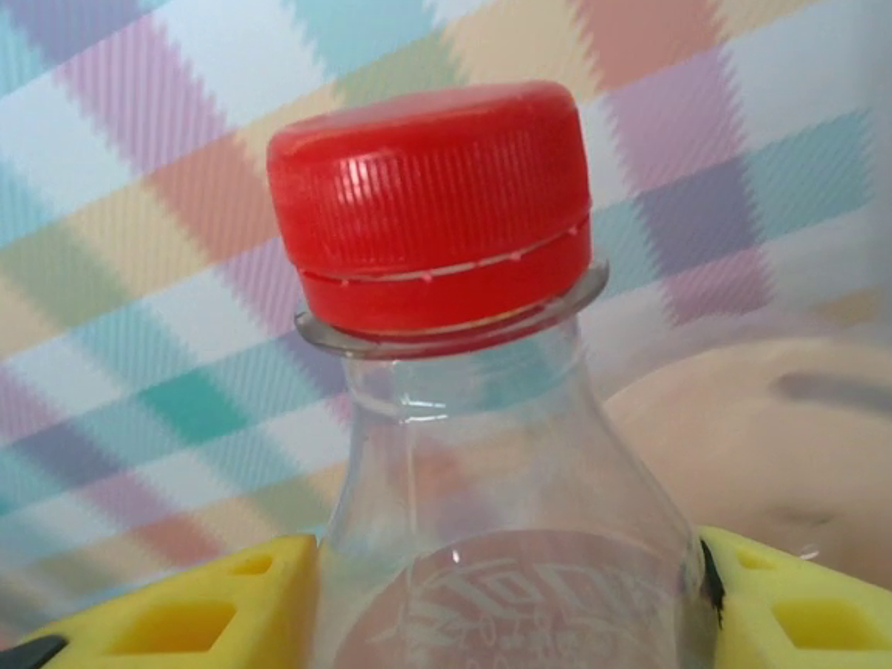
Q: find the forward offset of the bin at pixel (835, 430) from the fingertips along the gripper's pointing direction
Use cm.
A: Depth-wise, along the approach, the bin at pixel (835, 430) lies in front of the fingers by 25.5 cm.
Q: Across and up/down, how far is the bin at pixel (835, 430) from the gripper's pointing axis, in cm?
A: To center the bin at pixel (835, 430) on the tool axis, the gripper moves 22.1 cm right and 15.1 cm down.
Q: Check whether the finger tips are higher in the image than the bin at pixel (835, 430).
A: No.
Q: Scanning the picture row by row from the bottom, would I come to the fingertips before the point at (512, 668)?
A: No.
